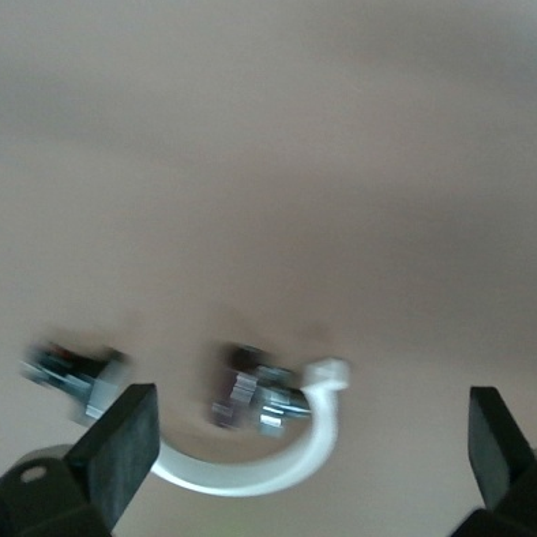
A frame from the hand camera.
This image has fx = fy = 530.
- Which direction, left or right, aligns the end effector with the white clamp located at (263, 466)?
[1] left
[2] right
- [1] left
- Along the viewing direction, how far away is the white clamp located at (263, 466)?
[1] 26 cm
[2] 45 cm
- [2] 45 cm
- As the gripper's camera sees it, which way, up or down, to aim at the white clamp located at (263, 466)?
[1] up
[2] down
- [2] down
